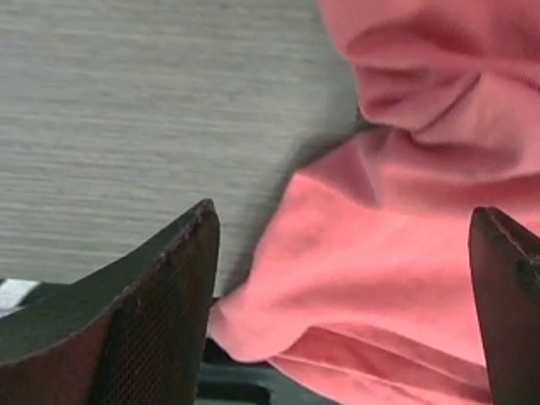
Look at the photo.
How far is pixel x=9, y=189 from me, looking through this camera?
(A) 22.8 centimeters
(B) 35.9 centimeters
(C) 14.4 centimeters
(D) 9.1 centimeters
A
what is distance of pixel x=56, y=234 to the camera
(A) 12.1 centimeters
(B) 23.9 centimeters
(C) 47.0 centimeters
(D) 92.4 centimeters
B
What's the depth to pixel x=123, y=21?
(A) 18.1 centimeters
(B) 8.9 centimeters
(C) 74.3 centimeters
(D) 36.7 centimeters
A
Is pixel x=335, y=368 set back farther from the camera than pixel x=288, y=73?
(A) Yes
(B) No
A
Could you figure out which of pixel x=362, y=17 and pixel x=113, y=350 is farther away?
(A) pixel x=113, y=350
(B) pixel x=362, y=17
B
